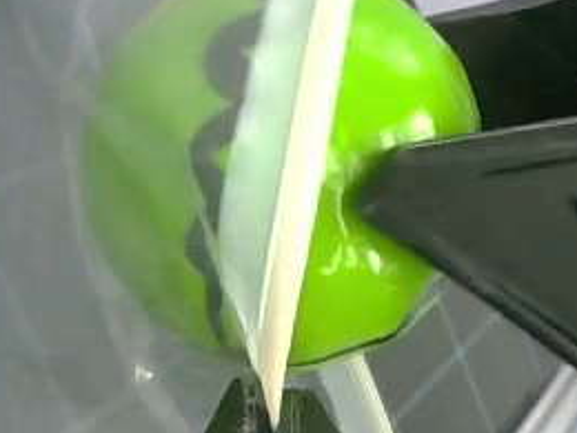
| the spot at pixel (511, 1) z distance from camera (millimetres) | 235 |
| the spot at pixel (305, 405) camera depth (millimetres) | 129 |
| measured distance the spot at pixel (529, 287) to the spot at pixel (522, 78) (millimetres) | 100 |
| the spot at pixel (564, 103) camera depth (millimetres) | 241 |
